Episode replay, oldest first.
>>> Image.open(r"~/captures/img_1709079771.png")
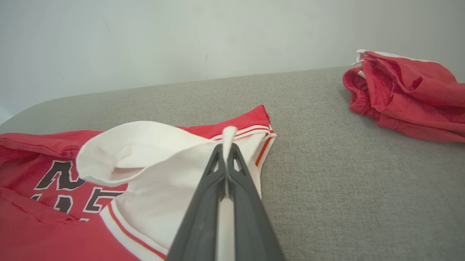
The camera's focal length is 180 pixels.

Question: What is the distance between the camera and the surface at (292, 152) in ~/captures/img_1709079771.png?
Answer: 0.191m

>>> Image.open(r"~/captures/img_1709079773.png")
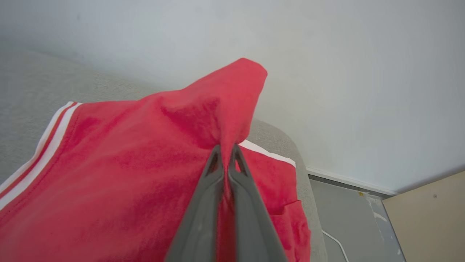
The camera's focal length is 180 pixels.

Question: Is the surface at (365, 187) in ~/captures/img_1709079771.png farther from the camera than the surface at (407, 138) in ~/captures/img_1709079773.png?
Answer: Nope

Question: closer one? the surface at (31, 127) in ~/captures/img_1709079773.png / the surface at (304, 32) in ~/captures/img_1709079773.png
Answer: The surface at (31, 127) in ~/captures/img_1709079773.png

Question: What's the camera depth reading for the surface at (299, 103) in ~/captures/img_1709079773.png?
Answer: 0.437m

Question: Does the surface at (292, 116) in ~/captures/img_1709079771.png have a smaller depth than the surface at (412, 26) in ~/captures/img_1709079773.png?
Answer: Yep

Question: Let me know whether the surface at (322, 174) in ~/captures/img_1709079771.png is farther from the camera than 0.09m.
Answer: Yep

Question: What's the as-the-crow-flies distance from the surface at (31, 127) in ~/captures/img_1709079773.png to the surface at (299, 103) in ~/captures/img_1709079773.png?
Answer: 0.466m

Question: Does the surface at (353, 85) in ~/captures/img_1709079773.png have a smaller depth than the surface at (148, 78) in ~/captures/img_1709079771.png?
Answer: Yep

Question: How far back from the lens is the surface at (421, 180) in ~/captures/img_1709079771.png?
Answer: 0.150m

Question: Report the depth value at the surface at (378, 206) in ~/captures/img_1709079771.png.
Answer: 0.142m

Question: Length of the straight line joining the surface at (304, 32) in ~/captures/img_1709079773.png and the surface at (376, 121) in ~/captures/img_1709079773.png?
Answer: 0.317m

